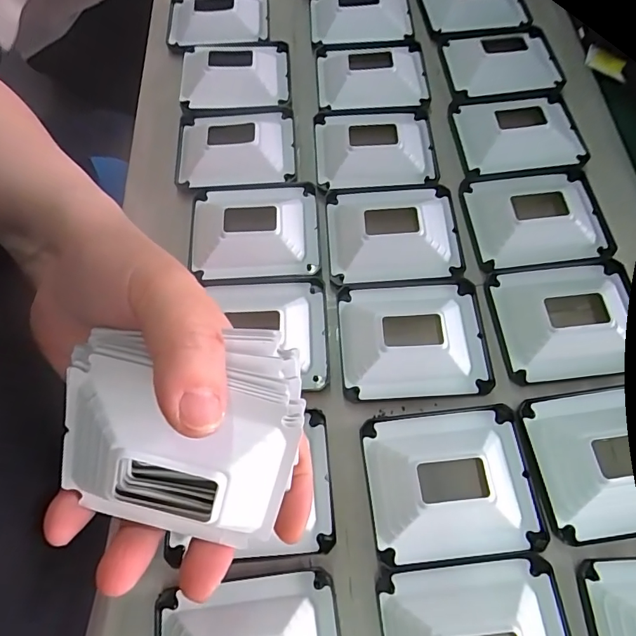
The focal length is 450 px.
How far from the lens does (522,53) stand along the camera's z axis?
329 millimetres

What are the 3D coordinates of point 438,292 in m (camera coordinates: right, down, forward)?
(0.070, -0.015, 0.262)

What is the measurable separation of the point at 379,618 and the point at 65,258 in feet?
0.665

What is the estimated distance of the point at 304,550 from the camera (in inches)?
8.26

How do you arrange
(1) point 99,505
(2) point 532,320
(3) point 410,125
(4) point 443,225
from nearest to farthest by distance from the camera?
(1) point 99,505, (2) point 532,320, (4) point 443,225, (3) point 410,125

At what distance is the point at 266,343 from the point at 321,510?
0.107m

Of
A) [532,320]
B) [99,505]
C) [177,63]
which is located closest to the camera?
[99,505]

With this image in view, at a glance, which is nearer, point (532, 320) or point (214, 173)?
point (532, 320)

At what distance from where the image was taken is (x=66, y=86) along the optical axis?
2.016 ft

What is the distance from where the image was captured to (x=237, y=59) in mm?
326

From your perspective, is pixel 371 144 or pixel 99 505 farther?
pixel 371 144

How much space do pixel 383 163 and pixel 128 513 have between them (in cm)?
24.2

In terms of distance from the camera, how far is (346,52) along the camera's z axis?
1.149 feet

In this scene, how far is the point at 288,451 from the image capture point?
148 mm

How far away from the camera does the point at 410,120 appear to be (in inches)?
12.57

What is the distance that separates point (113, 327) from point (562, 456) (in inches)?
8.21

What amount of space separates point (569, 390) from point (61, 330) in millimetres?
242

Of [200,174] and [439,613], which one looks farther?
[200,174]

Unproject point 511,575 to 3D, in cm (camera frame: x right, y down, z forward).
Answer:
(8.8, 11.6, 20.4)

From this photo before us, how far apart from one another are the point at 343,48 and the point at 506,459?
0.317 m

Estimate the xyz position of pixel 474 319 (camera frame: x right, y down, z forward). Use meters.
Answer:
(0.089, 0.001, 0.257)

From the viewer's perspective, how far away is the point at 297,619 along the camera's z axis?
0.639 ft

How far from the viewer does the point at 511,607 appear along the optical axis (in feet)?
0.632
